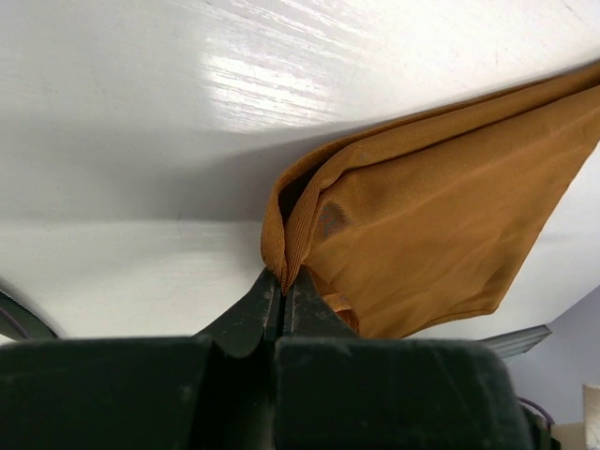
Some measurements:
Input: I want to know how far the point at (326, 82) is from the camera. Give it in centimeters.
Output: Depth: 12.4 centimeters.
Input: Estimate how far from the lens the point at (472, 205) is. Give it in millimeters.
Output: 209 millimeters or so.
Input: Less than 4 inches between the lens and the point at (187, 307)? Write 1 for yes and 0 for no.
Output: 0
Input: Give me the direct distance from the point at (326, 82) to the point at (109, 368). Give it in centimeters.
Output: The distance is about 11.4 centimeters.
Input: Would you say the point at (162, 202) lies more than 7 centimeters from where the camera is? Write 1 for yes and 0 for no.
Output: 1
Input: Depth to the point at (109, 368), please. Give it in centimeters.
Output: Estimated at 3.2 centimeters.
